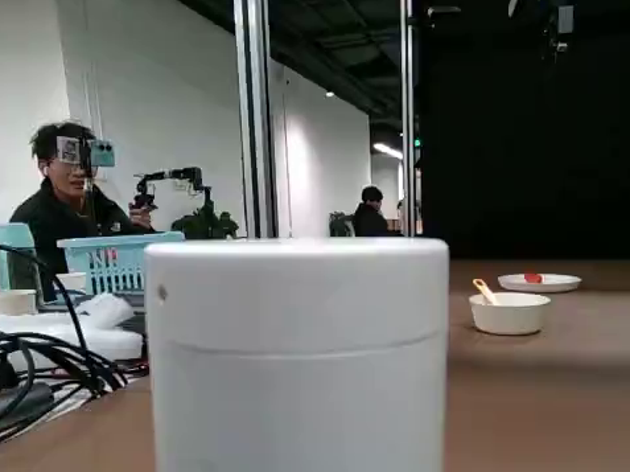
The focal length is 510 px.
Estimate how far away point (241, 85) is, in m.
0.81
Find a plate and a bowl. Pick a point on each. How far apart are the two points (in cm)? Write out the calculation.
Plate: at (551, 284), depth ≈ 111.4 cm
Bowl: at (519, 315), depth ≈ 73.9 cm
Offset across the image ≈ 20.7 cm
Depth offset = 111.4 − 73.9 = 37.5 cm
Distance = √(offset across the image² + depth offset²) = √(20.7² + 37.5²) = 42.8 cm
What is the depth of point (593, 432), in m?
0.42
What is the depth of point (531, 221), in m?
1.80
